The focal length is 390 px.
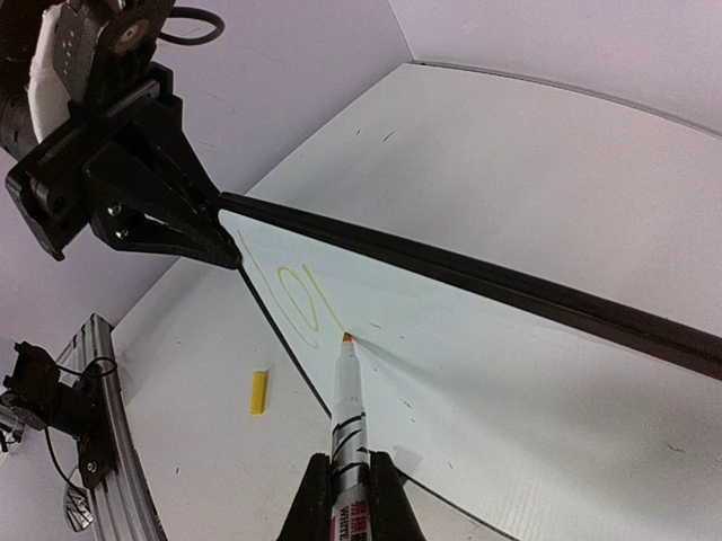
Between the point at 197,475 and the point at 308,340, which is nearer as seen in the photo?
the point at 308,340

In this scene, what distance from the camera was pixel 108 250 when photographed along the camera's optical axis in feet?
1.74

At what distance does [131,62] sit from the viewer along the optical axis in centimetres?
11.5

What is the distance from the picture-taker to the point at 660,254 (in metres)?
0.26

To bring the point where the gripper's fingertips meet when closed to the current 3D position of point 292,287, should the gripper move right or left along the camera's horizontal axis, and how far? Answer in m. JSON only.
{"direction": "left", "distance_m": 0.026}

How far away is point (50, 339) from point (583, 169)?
0.81 m

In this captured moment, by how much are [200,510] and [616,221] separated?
18.66 inches

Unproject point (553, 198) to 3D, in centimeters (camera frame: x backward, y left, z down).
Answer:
(-34.2, -19.7, -7.1)

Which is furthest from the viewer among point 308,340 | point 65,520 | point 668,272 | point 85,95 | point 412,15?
point 412,15

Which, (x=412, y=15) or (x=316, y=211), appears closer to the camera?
(x=316, y=211)

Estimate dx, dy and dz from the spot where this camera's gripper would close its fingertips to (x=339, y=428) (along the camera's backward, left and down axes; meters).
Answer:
(-0.006, 0.006, -0.008)

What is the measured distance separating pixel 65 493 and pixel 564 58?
90.9 cm

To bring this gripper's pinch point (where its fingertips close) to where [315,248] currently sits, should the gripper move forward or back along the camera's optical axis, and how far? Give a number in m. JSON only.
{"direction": "forward", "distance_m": 0.024}

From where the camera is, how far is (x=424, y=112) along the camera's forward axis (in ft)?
1.72

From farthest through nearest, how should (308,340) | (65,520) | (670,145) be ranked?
(65,520) → (670,145) → (308,340)

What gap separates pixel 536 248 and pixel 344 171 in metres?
0.28

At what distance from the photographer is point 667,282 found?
0.24 metres

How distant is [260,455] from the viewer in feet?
1.04

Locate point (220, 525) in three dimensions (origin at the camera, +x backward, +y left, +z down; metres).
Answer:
(-0.288, 0.120, 0.232)

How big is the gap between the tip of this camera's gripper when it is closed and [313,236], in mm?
66

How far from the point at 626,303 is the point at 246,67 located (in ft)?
1.88

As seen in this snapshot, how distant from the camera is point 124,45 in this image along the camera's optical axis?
0.10 metres

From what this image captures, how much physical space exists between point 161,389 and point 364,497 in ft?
1.41

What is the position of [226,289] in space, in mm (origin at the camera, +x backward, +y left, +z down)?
(-478, 161, 23)

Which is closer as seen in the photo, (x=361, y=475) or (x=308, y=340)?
(x=361, y=475)

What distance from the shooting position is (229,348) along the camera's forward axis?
41.2 centimetres

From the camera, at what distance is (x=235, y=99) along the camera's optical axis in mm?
539
